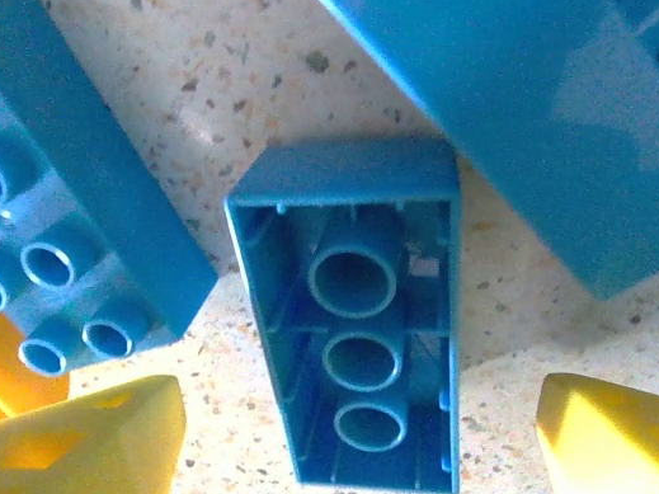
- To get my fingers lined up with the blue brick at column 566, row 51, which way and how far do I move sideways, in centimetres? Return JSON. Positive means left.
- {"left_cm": -1.8}
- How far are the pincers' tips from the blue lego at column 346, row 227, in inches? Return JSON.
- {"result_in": 1.5}
